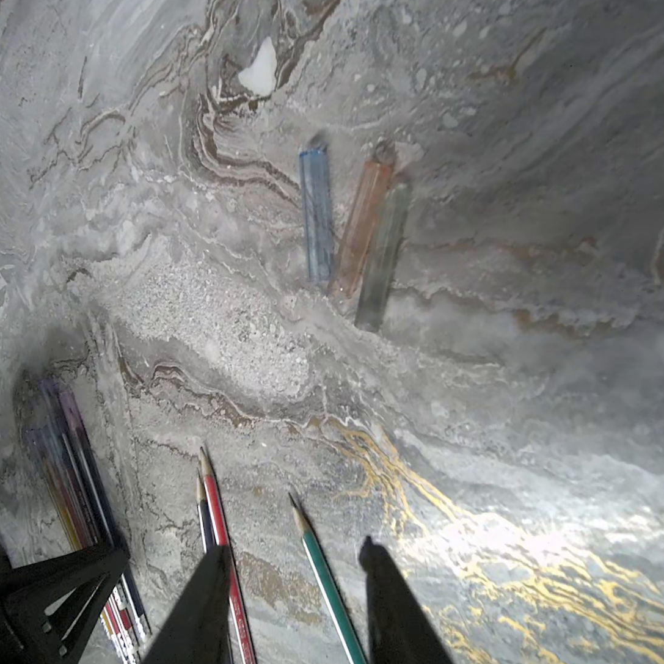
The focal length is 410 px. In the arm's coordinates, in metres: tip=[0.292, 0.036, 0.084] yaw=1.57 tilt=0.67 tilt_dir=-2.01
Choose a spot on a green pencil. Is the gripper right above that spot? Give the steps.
Green pencil: pixel (323, 576)
Where the gripper would land: (424, 446)
Gap right in the image ≈ -0.044 m
Gap up in the image ≈ -0.074 m
Image right, in the arm's axes = (cos(yaw), sin(yaw)) = (cos(1.57), sin(1.57)) = (0.001, 1.000)
Image up, in the arm's axes = (-sin(yaw), cos(yaw)) = (-1.000, 0.001)
Move = gap right · image right + gap up · image up = -0.044 · (0.001, 1.000) + (-0.074) · (-1.000, 0.001) = (0.074, -0.044) m
Target = tip + move = (0.292, 0.036) + (0.074, -0.044) = (0.366, -0.008) m
Length of the move = √(0.074² + (-0.044)²) = 0.086 m
Lined up (within 0.02 m)? 0.086 ≥ 0.02, so no
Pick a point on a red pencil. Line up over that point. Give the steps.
Red pencil: pixel (205, 461)
Where the gripper would land: (424, 446)
Gap right in the image ≈ -0.125 m
Gap up in the image ≈ -0.043 m
Image right, in the arm's axes = (cos(yaw), sin(yaw)) = (cos(1.57), sin(1.57)) = (0.001, 1.000)
Image up, in the arm's axes = (-sin(yaw), cos(yaw)) = (-1.000, 0.001)
Move = gap right · image right + gap up · image up = -0.125 · (0.001, 1.000) + (-0.043) · (-1.000, 0.001) = (0.043, -0.125) m
Target = tip + move = (0.292, 0.036) + (0.043, -0.125) = (0.335, -0.089) m
Length of the move = √(0.043² + (-0.125)²) = 0.132 m
Lined up before moving (within 0.02 m)? 0.132 ≥ 0.02, so no
